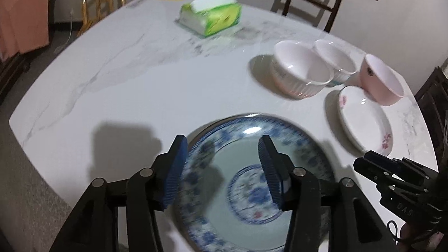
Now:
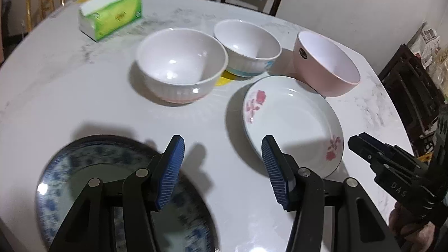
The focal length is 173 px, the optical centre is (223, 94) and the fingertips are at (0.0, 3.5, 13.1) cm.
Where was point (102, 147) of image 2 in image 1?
[255, 123]
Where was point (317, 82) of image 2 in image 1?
[376, 94]
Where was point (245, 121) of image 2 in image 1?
[342, 113]
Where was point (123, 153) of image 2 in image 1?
[273, 128]
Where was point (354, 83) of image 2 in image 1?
[401, 96]
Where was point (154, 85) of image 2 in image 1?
[287, 81]
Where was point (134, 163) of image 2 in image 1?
[281, 137]
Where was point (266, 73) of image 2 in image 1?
[344, 83]
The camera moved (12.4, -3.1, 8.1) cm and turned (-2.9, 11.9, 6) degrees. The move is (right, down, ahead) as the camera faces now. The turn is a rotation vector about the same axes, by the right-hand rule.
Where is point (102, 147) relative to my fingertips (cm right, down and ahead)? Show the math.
Match in image 1: (255, 123)
Lens distortion: too large to triangulate
Estimated depth ≈ 14.0 cm
Right of the camera ≈ -12.6 cm
Down from the camera ≈ 5.5 cm
Offset = (right, down, depth) - fingertips = (-12.6, 5.5, 14.0) - (0.0, 3.5, 13.1) = (-12.6, 2.0, 0.9) cm
Between the fingers? no
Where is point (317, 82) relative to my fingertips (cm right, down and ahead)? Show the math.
Match in image 1: (376, 94)
Lens distortion: too large to triangulate
Estimated depth ≈ 25.3 cm
Right of the camera ≈ 15.3 cm
Down from the camera ≈ -1.9 cm
Offset = (right, down, depth) - fingertips = (15.3, -1.9, 25.3) - (0.0, 3.5, 13.1) = (15.3, -5.4, 12.2) cm
Between the fingers? no
